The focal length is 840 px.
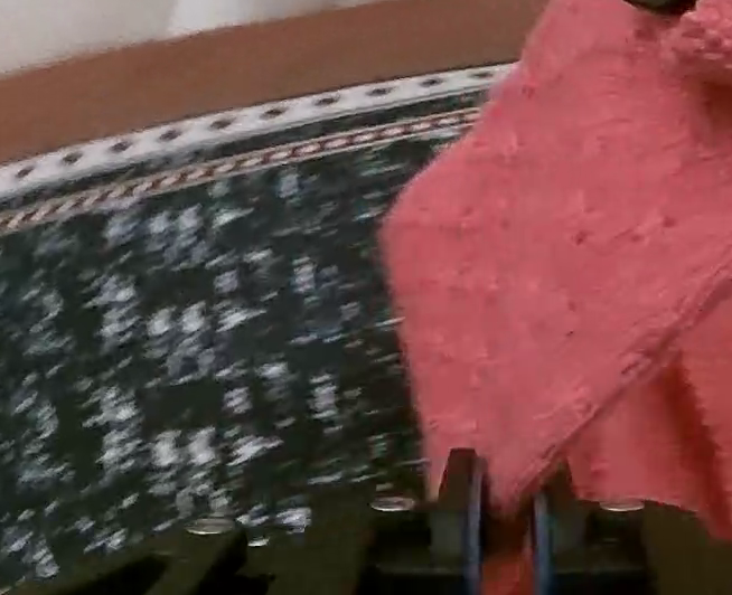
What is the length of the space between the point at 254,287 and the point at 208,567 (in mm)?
184

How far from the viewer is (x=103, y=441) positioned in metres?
0.23

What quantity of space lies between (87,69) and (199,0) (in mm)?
67

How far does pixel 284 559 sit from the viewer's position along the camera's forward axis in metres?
0.09

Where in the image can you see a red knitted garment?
[578,280]

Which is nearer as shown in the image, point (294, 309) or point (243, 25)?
point (294, 309)

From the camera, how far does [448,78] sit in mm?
333

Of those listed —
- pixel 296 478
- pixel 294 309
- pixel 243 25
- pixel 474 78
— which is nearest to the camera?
pixel 296 478

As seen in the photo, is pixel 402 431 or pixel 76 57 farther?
pixel 76 57

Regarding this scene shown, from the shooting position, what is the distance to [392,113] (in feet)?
1.05

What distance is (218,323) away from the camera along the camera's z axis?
10.15 inches

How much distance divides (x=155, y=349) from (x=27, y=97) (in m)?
0.20

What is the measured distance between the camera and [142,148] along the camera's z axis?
0.33 metres

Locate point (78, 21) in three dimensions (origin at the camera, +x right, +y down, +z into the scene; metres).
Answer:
(-0.154, -0.141, 0.405)

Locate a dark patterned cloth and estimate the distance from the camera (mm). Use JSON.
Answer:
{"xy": [40, 324], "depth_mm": 268}

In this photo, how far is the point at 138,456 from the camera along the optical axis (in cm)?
22.8

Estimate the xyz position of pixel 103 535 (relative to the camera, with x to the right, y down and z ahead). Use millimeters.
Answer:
(-72, 63, 212)

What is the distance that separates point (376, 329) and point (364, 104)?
0.12m

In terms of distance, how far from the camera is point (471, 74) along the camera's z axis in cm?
33.5
